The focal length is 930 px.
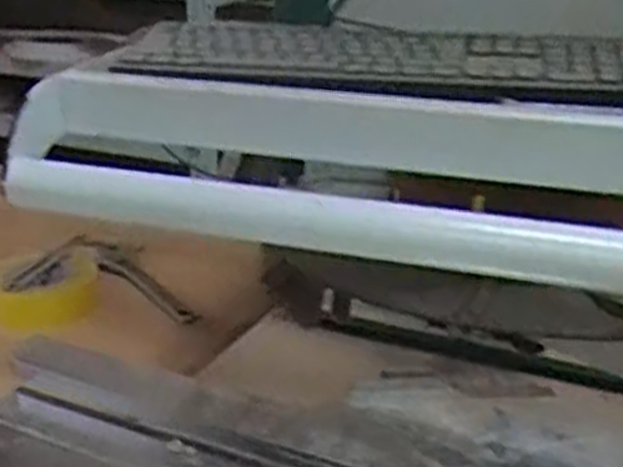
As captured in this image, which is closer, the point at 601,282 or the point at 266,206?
the point at 601,282

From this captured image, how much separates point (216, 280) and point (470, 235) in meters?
0.827

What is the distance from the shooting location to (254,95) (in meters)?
0.727

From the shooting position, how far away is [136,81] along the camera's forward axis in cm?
72.8

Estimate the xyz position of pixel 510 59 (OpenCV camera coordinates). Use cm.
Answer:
(15.4, -13.5, 72.8)

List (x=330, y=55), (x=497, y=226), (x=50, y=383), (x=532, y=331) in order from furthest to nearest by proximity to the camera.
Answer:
(x=532, y=331), (x=50, y=383), (x=330, y=55), (x=497, y=226)

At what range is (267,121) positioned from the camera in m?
0.766

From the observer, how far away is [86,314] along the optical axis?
1179 millimetres

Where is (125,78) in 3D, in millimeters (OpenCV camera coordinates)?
(-147, -123, 729)

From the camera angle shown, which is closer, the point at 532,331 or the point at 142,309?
the point at 532,331

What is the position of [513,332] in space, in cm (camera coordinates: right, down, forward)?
(20.0, 9.8, 93.2)

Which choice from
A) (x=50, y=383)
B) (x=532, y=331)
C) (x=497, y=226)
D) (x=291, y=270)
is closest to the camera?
(x=497, y=226)

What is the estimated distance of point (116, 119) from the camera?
0.732 metres

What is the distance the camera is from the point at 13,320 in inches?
44.81

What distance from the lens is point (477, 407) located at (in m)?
0.728

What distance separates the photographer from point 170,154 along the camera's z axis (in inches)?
30.37

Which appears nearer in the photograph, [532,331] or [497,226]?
[497,226]

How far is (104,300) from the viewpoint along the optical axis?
1176mm

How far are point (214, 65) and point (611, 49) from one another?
31.3 centimetres

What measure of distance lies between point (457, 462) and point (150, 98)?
359 mm

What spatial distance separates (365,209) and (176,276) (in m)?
0.774

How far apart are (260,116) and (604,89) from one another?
26.5cm

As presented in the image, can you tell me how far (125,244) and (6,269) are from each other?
188 mm
